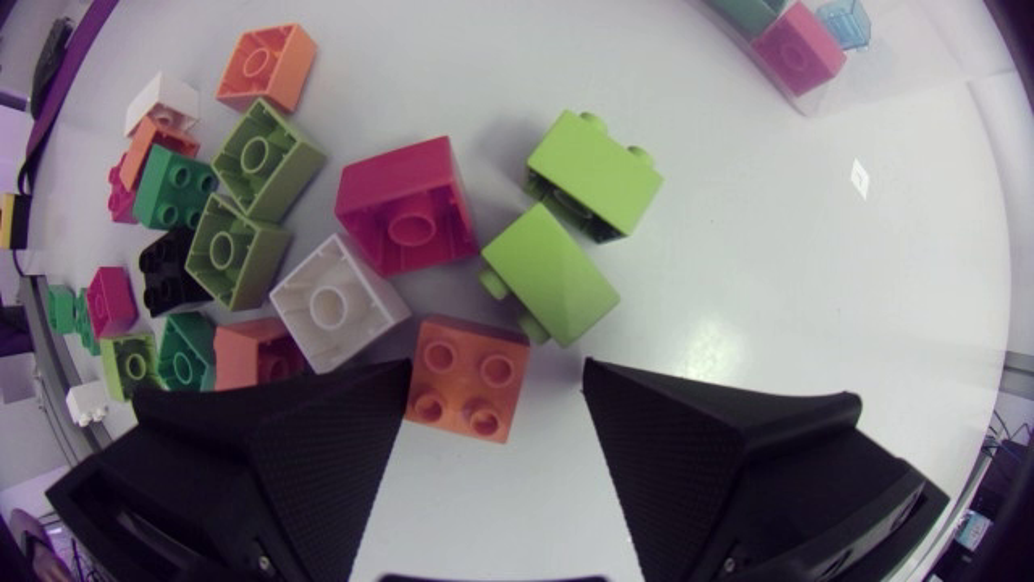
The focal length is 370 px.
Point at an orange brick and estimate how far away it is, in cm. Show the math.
Location: (469, 375)
Opposite edges: (412, 365), (520, 392)
Apparent span = sqrt((520 - 412)^2 + (392 - 365)^2) = 111 px
Real span: about 3.2 cm
Depth = focal length * real span / apparent span = 370 * 3.2 / 111 = 10.7 cm
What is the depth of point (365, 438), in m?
0.08
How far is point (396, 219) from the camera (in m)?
0.09
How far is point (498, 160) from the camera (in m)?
0.12
